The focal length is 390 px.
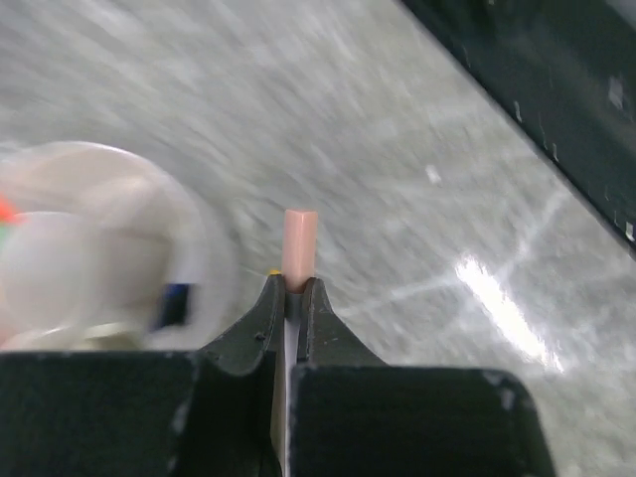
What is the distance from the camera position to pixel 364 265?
0.980 feet

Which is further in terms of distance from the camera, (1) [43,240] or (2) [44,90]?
(2) [44,90]

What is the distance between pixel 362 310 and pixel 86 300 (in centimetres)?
18.3

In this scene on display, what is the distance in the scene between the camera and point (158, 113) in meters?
0.323

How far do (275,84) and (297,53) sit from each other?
0.033m

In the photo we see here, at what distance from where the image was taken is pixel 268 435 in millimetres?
63

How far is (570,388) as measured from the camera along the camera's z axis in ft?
0.919

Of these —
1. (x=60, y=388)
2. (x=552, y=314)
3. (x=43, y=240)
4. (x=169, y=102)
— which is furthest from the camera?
(x=169, y=102)

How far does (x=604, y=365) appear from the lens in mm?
280

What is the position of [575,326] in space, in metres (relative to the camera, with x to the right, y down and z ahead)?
(0.191, 0.063, 0.284)

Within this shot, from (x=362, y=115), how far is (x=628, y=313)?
0.248 m

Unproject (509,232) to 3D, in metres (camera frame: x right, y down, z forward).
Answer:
(0.146, -0.007, 0.294)

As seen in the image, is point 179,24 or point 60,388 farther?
point 179,24

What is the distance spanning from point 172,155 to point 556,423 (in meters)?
0.357

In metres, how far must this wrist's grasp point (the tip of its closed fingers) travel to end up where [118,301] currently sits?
0.117

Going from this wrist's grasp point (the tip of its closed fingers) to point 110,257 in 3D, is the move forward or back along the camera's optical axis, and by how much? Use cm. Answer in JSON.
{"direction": "forward", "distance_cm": 5.2}

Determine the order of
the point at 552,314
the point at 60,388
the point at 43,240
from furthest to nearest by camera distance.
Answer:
the point at 552,314
the point at 43,240
the point at 60,388

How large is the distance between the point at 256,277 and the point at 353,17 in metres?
0.228

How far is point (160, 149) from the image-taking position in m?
0.320

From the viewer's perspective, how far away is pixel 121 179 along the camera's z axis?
248mm

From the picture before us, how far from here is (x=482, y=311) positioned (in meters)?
0.289

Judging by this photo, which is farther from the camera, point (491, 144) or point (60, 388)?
point (491, 144)

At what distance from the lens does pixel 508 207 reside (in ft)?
0.970

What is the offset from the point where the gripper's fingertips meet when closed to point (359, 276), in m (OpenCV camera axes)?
(0.038, 0.010, 0.149)

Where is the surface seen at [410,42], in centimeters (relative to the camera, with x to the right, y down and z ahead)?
(7.7, -16.2, 31.4)

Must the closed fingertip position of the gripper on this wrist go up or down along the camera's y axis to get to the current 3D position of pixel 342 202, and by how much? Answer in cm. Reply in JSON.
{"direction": "up", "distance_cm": 4.8}

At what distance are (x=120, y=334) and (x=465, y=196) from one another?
9.97 inches
